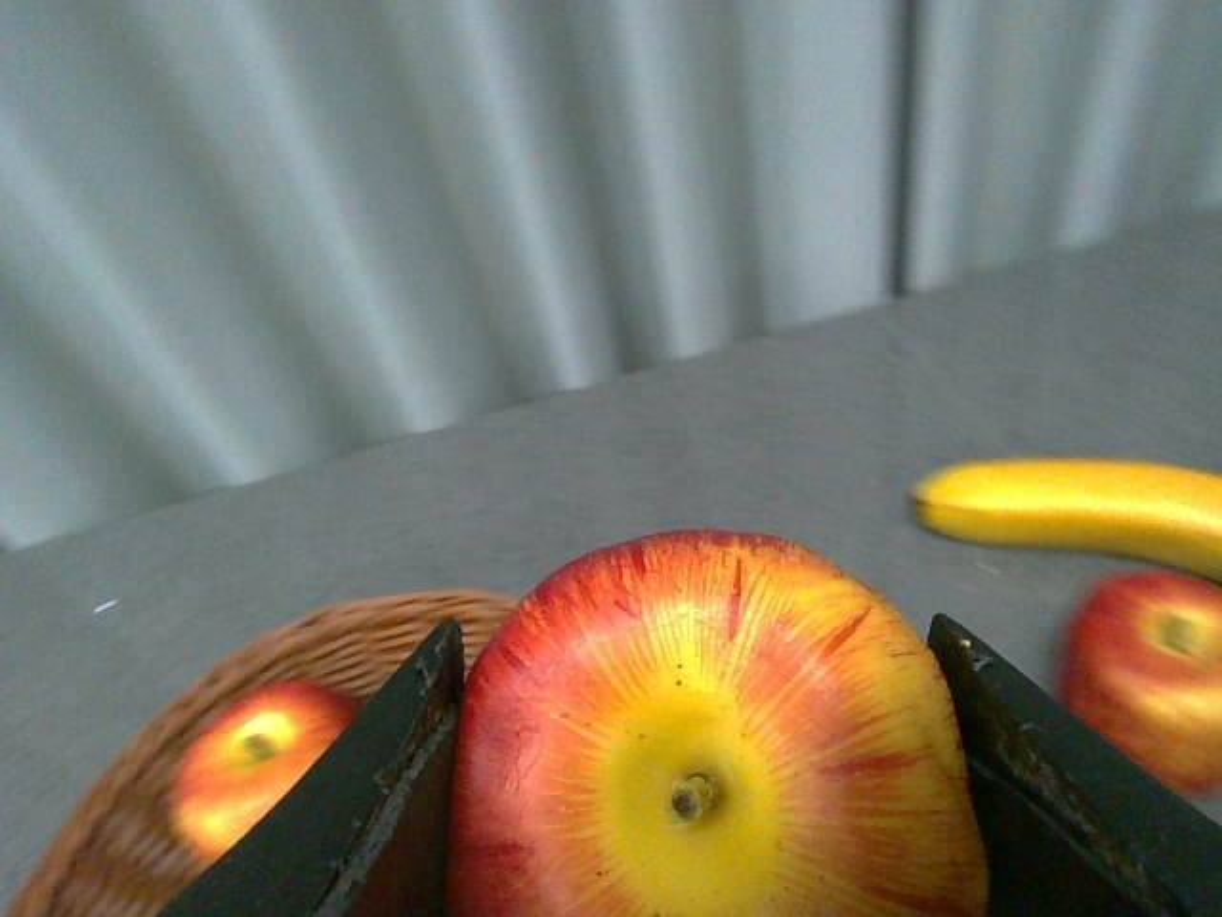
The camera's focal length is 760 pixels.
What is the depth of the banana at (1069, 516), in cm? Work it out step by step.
Physical size ~ 4.2 cm
Edge pixels: (1065, 548), (1078, 459)
Apparent size = sqrt((1078 - 1065)**2 + (548 - 459)**2) = 90 px
Distance from the camera = focal length * physical size / apparent size = 760 * 4.2 / 90 = 35.5 cm
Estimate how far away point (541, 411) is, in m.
0.53
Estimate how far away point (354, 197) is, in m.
0.43
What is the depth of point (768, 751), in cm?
7.9
